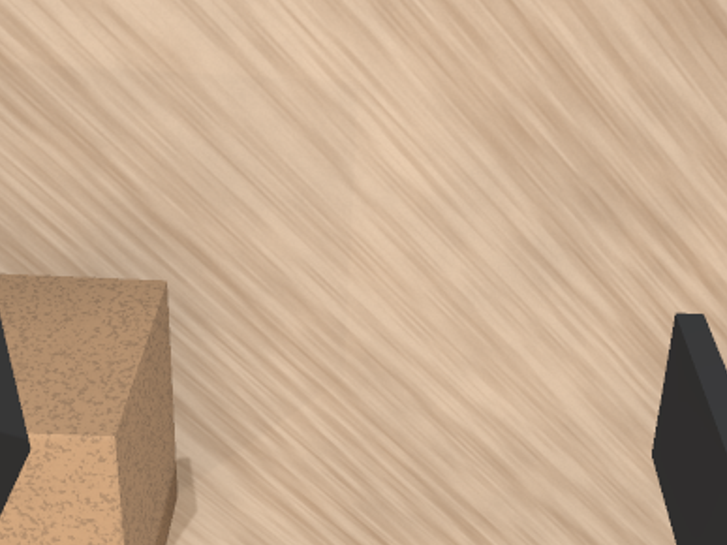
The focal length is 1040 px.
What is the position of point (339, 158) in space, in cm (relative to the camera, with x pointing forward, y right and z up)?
(30.0, -0.7, 3.3)

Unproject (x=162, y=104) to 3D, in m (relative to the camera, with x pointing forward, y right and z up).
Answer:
(0.292, -0.056, 0.047)

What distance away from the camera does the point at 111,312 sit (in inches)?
12.02

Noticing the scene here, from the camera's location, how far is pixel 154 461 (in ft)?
1.043

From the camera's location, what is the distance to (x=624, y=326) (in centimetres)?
33.0

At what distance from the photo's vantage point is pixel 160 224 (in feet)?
1.025

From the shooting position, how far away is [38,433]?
0.853ft

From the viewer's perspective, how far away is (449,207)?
0.308m

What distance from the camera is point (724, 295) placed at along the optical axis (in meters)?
0.323

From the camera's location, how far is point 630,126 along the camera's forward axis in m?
0.294

